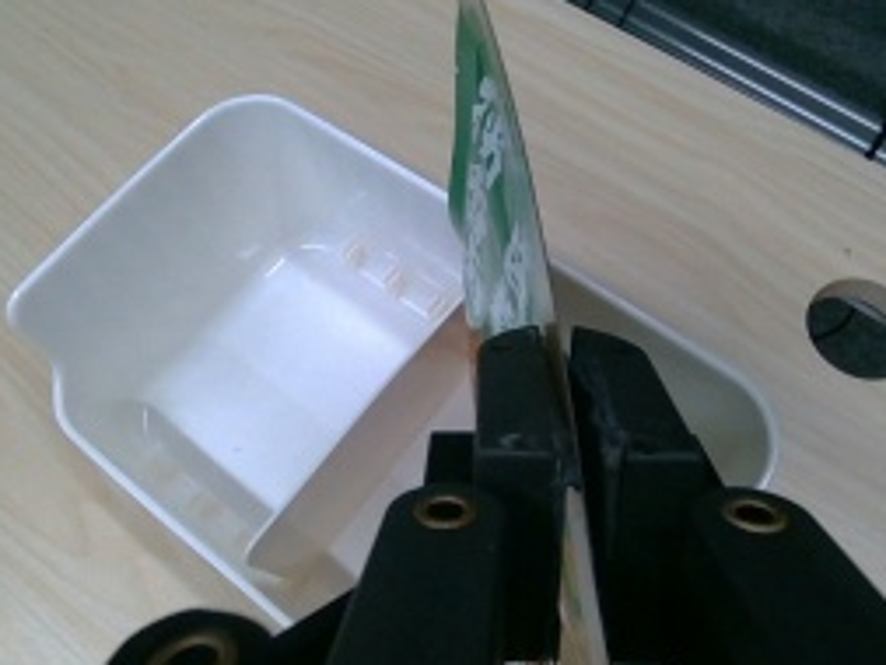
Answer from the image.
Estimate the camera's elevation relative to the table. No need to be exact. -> 31 centimeters.
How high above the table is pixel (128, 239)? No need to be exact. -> 8 centimeters.
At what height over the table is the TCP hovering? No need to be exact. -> 21 centimeters.
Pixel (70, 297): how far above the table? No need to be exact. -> 8 centimeters.
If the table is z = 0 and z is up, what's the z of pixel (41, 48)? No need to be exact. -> 0 centimeters.
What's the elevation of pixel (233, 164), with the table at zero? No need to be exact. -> 7 centimeters.
